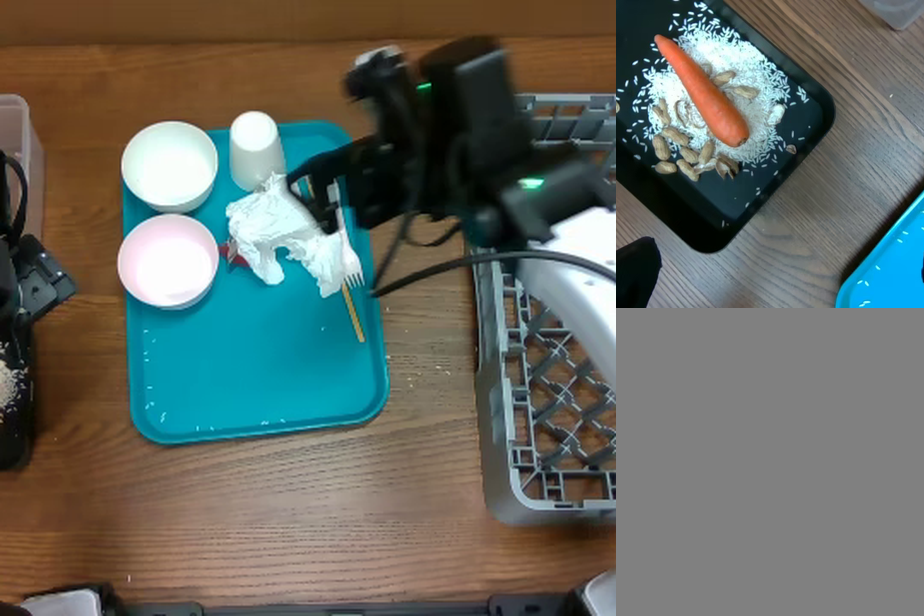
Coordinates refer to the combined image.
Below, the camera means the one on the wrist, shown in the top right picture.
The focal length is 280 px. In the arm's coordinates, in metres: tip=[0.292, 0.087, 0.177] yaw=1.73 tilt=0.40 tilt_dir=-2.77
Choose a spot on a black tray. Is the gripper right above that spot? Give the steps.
Black tray: at (775, 183)
Spot straight below the gripper: (808, 177)
Error right in the image ≈ -0.031 m
Error up in the image ≈ -0.006 m
Image right, in the arm's axes = (cos(yaw), sin(yaw)) = (cos(1.73), sin(1.73)) = (-0.159, 0.987)
Image up, in the arm's axes = (-sin(yaw), cos(yaw)) = (-0.987, -0.159)
Move = error right × image right + error up × image up = -0.031 × (-0.159, 0.987) + (-0.006) × (-0.987, -0.159) = (0.011, -0.030) m
Goal = tip + move = (0.292, 0.087) + (0.011, -0.030) = (0.303, 0.057) m
Length of the move = √(0.011² + (-0.030)²) = 0.032 m
Lined up (within 0.02 m)? 0.032 ≥ 0.02, so no
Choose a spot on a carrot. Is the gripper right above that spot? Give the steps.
Carrot: at (701, 89)
Spot straight below the gripper: (808, 177)
Error right in the image ≈ -0.091 m
Error up in the image ≈ 0.081 m
Image right, in the arm's axes = (cos(yaw), sin(yaw)) = (cos(1.73), sin(1.73)) = (-0.159, 0.987)
Image up, in the arm's axes = (-sin(yaw), cos(yaw)) = (-0.987, -0.159)
Move = error right × image right + error up × image up = -0.091 × (-0.159, 0.987) + 0.081 × (-0.987, -0.159) = (-0.065, -0.103) m
Goal = tip + move = (0.292, 0.087) + (-0.065, -0.103) = (0.227, -0.016) m
Length of the move = √((-0.065)² + (-0.103)²) = 0.122 m
Lined up (within 0.02 m)? 0.122 ≥ 0.02, so no
